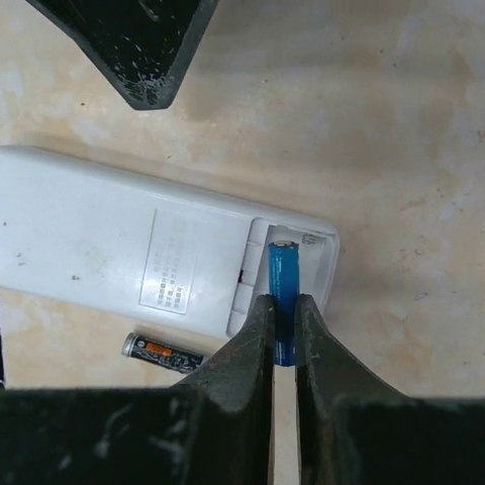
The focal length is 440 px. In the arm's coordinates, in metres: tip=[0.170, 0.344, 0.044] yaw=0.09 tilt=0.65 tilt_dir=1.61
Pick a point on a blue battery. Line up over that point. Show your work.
Blue battery: at (283, 250)
Spot straight below the gripper: (287, 278)
Gap right in the image ≈ -0.001 m
Gap up in the image ≈ 0.020 m
Image right, in the arm's axes = (cos(yaw), sin(yaw)) = (cos(0.09), sin(0.09)) = (0.996, 0.090)
Image up, in the arm's axes = (-sin(yaw), cos(yaw)) = (-0.090, 0.996)
Move = gap right × image right + gap up × image up = -0.001 × (0.996, 0.090) + 0.020 × (-0.090, 0.996) = (-0.003, 0.020) m
Goal = tip + move = (0.170, 0.344) + (-0.003, 0.020) = (0.167, 0.364) m
Length of the move = √((-0.003)² + 0.020²) = 0.02022 m
Already lined up (within 0.02 m)? 0.02022 ≥ 0.02, so no
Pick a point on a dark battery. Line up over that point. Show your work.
Dark battery: at (140, 348)
Spot straight below the gripper: (287, 278)
Gap right in the image ≈ -0.060 m
Gap up in the image ≈ -0.028 m
Image right, in the arm's axes = (cos(yaw), sin(yaw)) = (cos(0.09), sin(0.09)) = (0.996, 0.090)
Image up, in the arm's axes = (-sin(yaw), cos(yaw)) = (-0.090, 0.996)
Move = gap right × image right + gap up × image up = -0.060 × (0.996, 0.090) + (-0.028) × (-0.090, 0.996) = (-0.057, -0.033) m
Goal = tip + move = (0.170, 0.344) + (-0.057, -0.033) = (0.113, 0.311) m
Length of the move = √((-0.057)² + (-0.033)²) = 0.066 m
Already lined up (within 0.02 m)? 0.066 ≥ 0.02, so no
